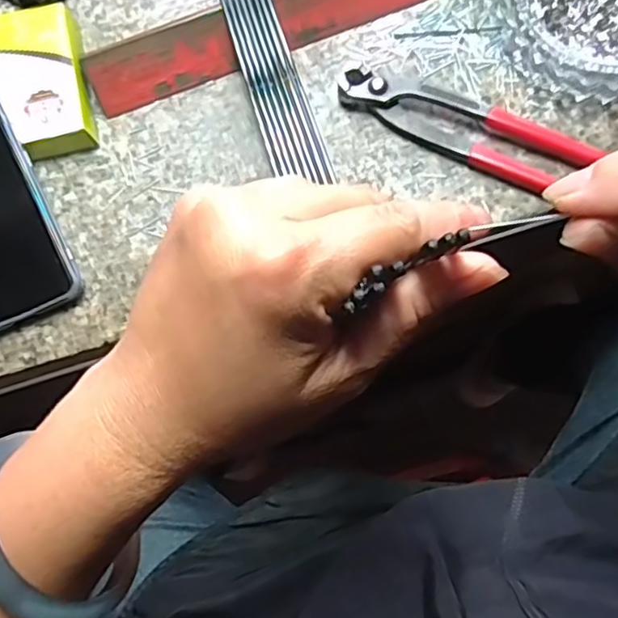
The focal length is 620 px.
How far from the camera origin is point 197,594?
444mm

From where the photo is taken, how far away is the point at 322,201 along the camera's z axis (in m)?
0.17

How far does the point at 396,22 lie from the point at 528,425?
78.7cm

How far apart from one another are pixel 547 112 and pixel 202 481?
407 millimetres

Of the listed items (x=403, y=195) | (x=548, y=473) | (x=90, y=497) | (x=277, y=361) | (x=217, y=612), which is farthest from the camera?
(x=548, y=473)

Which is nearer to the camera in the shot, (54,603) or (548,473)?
(54,603)

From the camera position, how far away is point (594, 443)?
19.98 inches

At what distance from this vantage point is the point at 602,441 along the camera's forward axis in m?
0.50

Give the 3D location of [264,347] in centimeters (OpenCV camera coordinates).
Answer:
(-1.1, 1.0, 15.8)

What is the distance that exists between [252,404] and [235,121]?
0.29 metres

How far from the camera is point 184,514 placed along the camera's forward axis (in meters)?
0.50

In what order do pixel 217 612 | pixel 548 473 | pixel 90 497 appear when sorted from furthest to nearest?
1. pixel 548 473
2. pixel 217 612
3. pixel 90 497

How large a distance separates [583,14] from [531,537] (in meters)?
0.34

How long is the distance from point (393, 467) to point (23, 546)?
1111 mm

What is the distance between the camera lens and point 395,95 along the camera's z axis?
1.292 feet

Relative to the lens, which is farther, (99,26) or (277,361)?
(99,26)

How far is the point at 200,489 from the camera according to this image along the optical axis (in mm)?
534

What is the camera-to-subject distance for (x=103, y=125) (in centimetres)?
42.3

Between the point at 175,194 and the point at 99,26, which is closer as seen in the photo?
the point at 175,194

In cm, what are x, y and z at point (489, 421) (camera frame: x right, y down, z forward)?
(31.8, 19.9, 105.4)

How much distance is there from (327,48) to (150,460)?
1.080ft

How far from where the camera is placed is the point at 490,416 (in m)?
1.05

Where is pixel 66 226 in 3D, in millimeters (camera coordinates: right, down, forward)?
(-150, -50, 405)
